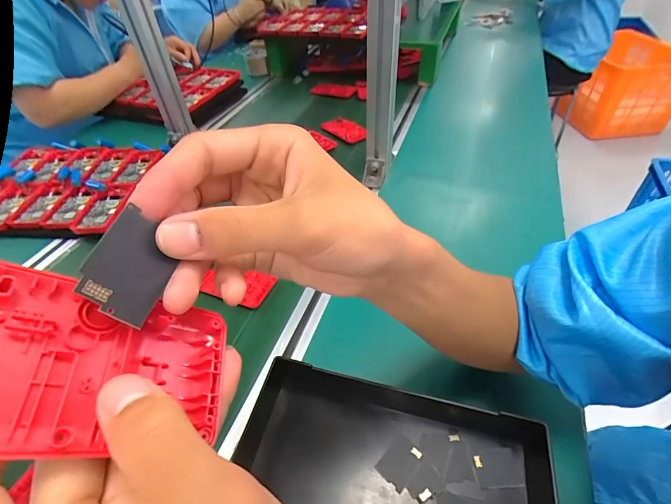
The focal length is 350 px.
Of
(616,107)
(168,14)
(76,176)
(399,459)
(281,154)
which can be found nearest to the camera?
(281,154)

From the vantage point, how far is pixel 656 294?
0.795 feet

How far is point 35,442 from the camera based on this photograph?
109 mm

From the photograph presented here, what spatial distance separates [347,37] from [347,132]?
332mm

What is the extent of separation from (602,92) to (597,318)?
8.353 ft

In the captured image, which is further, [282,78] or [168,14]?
[168,14]

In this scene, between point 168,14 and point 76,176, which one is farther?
point 168,14

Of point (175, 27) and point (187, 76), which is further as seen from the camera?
point (175, 27)

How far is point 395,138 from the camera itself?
2.524 ft

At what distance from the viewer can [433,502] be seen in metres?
0.30

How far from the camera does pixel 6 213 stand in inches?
24.73

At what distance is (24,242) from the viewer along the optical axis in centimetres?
60.0

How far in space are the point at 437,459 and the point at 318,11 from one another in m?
1.24

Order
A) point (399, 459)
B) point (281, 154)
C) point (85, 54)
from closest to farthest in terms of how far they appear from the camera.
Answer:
point (281, 154) < point (399, 459) < point (85, 54)

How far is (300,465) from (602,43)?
6.701 ft

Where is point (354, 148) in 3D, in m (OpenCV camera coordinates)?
(0.043, -0.231, 0.788)

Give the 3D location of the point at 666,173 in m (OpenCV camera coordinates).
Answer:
(1.203, -0.284, 1.286)

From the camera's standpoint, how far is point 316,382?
0.37 m

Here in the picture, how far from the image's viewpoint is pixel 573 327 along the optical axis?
259 millimetres

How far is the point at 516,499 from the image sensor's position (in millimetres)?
308

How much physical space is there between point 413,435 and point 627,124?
2.63m

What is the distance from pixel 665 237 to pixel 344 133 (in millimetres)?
646

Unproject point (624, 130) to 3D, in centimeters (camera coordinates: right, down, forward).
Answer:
(175.7, -74.1, 215.0)
